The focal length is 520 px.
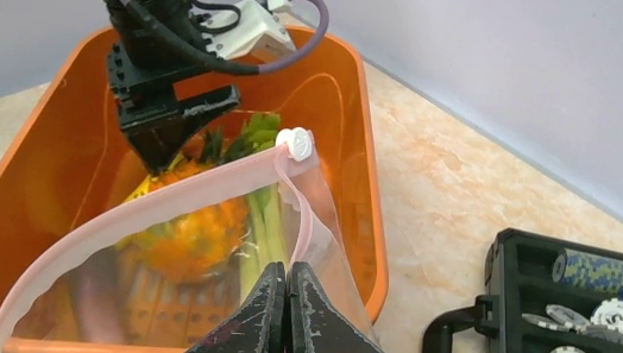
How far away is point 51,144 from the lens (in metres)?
0.424

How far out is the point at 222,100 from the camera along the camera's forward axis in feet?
1.400

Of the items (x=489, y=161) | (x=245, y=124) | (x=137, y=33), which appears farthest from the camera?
(x=489, y=161)

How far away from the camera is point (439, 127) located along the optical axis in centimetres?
72.5

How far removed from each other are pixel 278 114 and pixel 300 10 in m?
0.323

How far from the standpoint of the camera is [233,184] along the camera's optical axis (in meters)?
0.197

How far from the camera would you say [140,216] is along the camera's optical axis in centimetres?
18.9

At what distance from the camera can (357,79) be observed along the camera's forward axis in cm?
51.4

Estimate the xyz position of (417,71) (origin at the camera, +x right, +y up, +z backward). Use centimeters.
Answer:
(16.3, 16.0, -80.3)

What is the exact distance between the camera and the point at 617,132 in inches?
23.94

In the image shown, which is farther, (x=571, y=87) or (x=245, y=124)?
(x=571, y=87)

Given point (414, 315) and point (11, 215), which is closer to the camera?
point (11, 215)

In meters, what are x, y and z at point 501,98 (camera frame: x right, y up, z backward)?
(0.258, 0.106, -0.710)

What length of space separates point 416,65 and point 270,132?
13.08 inches

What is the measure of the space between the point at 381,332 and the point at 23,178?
0.331m

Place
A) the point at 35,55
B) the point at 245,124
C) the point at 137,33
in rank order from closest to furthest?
the point at 137,33
the point at 245,124
the point at 35,55

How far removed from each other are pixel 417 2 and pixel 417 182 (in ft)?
0.918

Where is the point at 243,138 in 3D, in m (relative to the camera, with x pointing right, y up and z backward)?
(-0.073, 0.040, -0.549)

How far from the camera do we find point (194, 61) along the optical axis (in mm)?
410

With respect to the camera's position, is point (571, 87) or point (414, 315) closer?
point (414, 315)

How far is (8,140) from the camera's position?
0.639 m

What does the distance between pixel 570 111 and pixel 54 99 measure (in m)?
0.576

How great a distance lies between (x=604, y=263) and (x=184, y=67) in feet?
1.353
